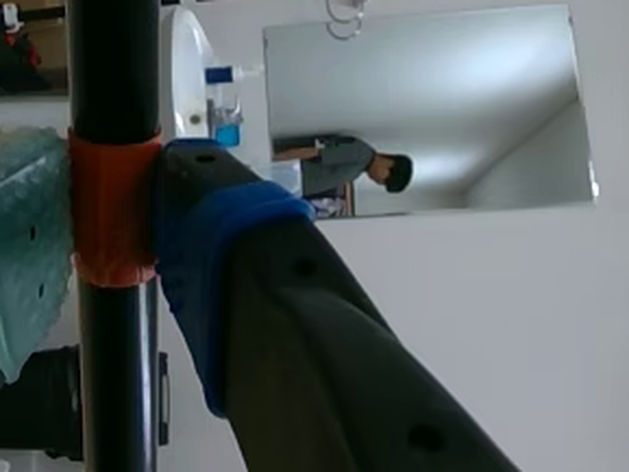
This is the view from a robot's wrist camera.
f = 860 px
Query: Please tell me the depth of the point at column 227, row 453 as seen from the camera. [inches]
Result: Maybe 99.1in.
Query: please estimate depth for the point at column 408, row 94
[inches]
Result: 108.1in, roughly.
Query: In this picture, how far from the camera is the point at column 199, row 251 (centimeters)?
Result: Somewhere near 9.4cm.
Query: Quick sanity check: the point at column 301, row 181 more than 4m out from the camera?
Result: No
